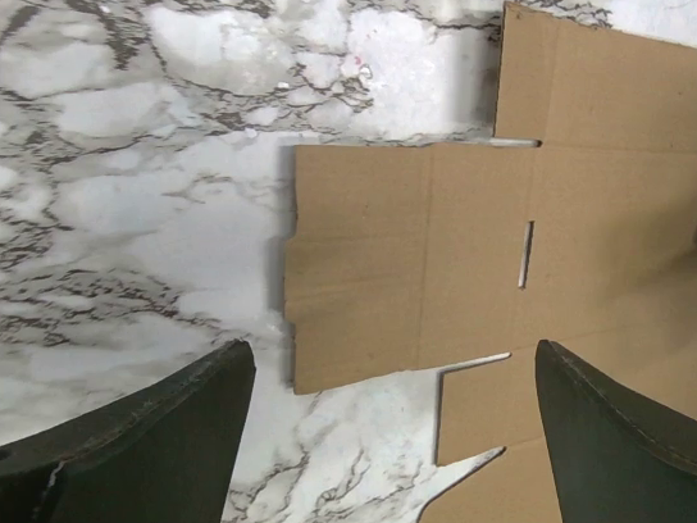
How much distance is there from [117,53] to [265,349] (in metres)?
0.10

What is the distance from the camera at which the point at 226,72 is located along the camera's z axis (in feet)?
0.55

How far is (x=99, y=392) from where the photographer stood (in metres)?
0.17

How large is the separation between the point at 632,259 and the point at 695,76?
0.09 metres

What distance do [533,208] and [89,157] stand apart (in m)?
0.16

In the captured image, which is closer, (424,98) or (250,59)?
(250,59)

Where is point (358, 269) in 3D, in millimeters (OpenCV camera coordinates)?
(4, 3, 201)

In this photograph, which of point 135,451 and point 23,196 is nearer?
point 135,451

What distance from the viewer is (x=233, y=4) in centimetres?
16.6

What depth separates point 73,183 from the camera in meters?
0.16

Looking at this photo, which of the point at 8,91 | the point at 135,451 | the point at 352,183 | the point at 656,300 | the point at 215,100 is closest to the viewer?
the point at 135,451

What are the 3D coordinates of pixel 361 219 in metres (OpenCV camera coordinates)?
(0.005, -0.014, 0.198)

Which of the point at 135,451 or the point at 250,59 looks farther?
the point at 250,59

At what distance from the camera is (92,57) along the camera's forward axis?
0.15 m

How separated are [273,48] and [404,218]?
7.2cm

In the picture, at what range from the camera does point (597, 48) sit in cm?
22.2

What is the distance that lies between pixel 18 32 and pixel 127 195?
45 millimetres

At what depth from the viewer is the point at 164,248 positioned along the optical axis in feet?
0.57

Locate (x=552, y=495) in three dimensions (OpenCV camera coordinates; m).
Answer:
(0.110, 0.126, 0.282)

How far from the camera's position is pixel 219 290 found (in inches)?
7.19

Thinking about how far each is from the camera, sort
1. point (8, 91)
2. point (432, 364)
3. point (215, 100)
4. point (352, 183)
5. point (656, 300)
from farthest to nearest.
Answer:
1. point (656, 300)
2. point (432, 364)
3. point (352, 183)
4. point (215, 100)
5. point (8, 91)

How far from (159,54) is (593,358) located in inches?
9.20

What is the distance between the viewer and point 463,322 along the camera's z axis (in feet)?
0.75
